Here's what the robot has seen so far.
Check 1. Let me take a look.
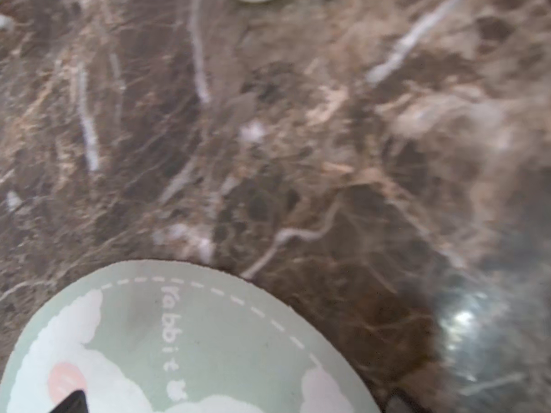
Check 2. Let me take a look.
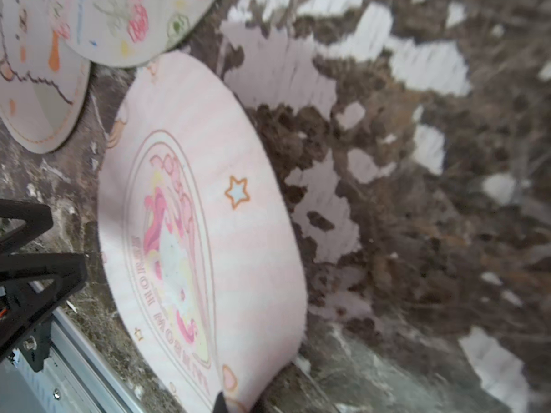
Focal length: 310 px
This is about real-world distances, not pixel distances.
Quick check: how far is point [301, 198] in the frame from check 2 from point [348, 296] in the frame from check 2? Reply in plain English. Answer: The distance separating point [301, 198] in the frame from check 2 and point [348, 296] in the frame from check 2 is roughly 39 mm.
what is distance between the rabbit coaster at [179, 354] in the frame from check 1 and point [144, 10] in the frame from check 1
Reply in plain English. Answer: The straight-line distance between the rabbit coaster at [179, 354] in the frame from check 1 and point [144, 10] in the frame from check 1 is 117 mm.
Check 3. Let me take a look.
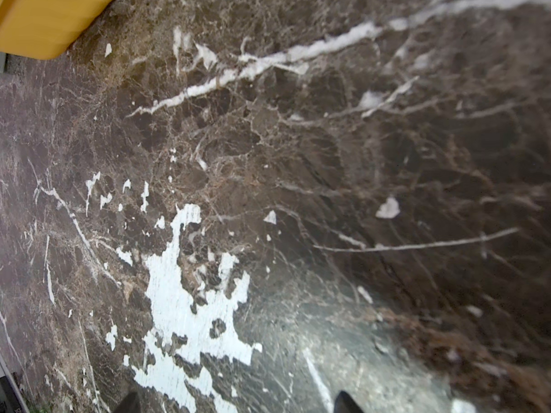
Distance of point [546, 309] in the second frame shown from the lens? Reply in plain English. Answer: The estimated depth of point [546, 309] in the second frame shown from the camera is 97 mm.
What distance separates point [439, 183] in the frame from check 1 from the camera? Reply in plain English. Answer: The estimated depth of point [439, 183] in the frame from check 1 from the camera is 97 mm.
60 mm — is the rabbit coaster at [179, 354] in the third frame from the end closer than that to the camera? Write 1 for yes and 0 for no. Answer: 0
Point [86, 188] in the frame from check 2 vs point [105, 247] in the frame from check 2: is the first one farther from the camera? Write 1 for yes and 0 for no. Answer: 1
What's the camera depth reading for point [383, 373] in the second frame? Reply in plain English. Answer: The z-distance from the camera to point [383, 373] in the second frame is 121 mm.
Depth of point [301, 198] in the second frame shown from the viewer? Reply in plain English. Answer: The z-distance from the camera to point [301, 198] in the second frame shown is 124 mm.
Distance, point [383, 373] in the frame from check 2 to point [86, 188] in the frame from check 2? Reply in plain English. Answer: Straight-line distance, point [383, 373] in the frame from check 2 to point [86, 188] in the frame from check 2: 196 mm.
